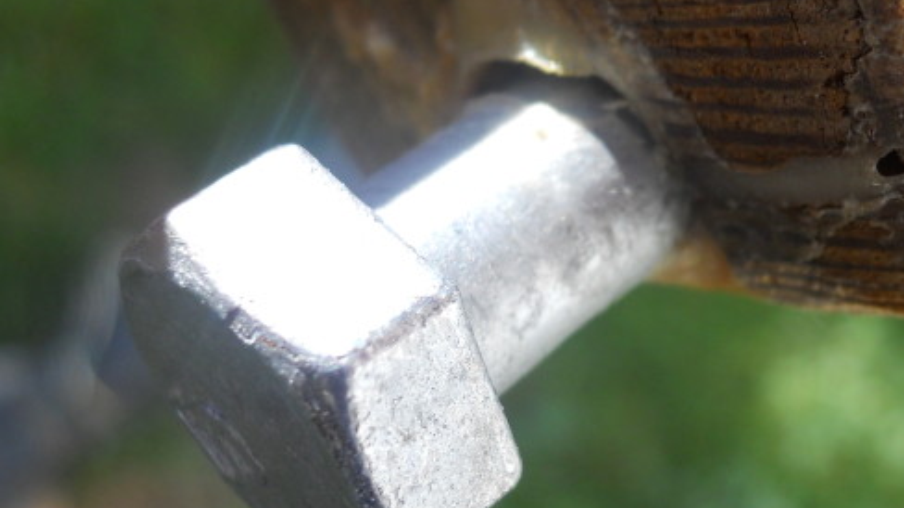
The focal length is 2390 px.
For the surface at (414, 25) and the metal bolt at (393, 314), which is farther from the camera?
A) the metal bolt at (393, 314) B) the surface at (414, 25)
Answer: B) the surface at (414, 25)
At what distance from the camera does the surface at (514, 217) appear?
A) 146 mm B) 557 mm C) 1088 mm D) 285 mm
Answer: A) 146 mm
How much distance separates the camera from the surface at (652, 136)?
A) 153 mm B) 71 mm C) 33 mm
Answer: A) 153 mm
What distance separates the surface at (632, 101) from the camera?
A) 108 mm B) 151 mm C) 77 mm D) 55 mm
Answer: B) 151 mm
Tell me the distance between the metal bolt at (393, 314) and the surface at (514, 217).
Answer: 16 mm
